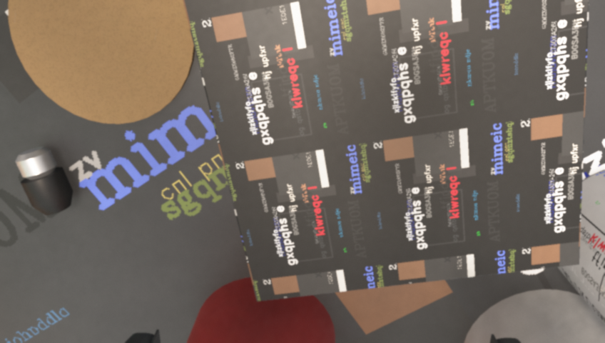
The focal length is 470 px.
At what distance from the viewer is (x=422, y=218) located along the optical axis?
0.203 meters

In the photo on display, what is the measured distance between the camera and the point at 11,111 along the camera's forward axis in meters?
0.253

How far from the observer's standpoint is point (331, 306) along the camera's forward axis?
0.942ft

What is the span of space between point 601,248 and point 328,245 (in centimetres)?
12.2

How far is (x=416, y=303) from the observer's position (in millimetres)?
283

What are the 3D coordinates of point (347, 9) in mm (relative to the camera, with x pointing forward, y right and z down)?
(174, 17, -60)

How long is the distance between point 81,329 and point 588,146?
319 mm

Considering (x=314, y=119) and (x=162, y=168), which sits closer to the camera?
(x=314, y=119)

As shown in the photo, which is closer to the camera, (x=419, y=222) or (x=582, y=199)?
(x=419, y=222)

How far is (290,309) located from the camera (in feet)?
0.849

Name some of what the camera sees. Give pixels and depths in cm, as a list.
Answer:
- box (397, 136): 19.1 cm
- coaster (104, 53): 23.5 cm
- plug (44, 181): 24.5 cm

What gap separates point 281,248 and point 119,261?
0.125m

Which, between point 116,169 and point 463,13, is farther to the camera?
point 116,169

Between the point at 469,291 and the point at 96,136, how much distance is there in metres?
0.231

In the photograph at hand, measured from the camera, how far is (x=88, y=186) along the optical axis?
26.6 centimetres

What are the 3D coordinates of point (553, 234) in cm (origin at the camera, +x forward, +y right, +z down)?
(20.2, 10.9, 2.7)

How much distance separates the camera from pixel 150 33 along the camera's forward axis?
23.0 cm

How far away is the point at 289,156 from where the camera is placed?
0.196m
